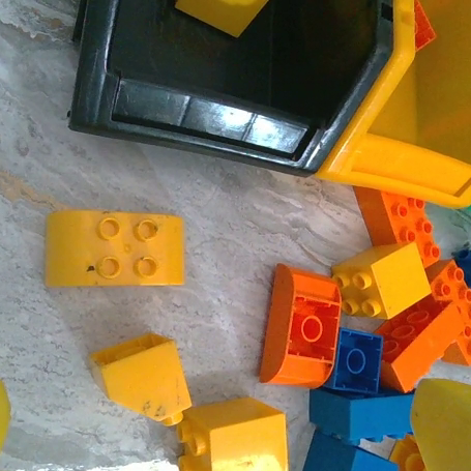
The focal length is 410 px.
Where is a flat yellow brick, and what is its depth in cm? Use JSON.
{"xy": [114, 248], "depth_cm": 17.1}
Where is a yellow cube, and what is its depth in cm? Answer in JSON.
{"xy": [235, 445], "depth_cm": 17.3}
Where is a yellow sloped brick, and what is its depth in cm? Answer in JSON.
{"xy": [142, 378], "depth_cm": 15.9}
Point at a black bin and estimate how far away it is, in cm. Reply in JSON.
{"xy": [209, 109], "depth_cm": 17.2}
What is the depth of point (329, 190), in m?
0.248
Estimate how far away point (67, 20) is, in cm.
19.1
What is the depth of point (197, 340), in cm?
20.3
